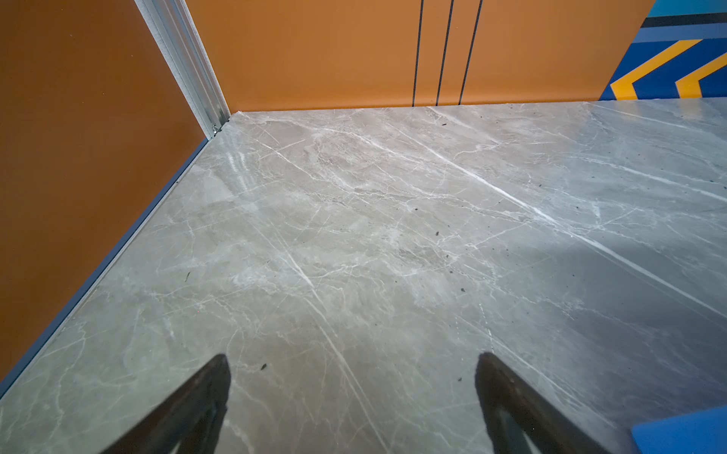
The point at (91, 204) or the point at (294, 25): which one is nearer the camera?
Answer: point at (91, 204)
Is the point at (170, 238) or is the point at (361, 101) the farther one from the camera?
Answer: point at (361, 101)
what's the real distance the point at (294, 25) to the point at (623, 201)
Answer in millimetres.
Answer: 429
Work out how much farther the point at (623, 201) lies from the camera than the point at (545, 335) does. Answer in millimetres.
Answer: 67
Estimate the real-world distance between the point at (361, 101) and the point at (445, 71). Answer in millimetres.
Answer: 135
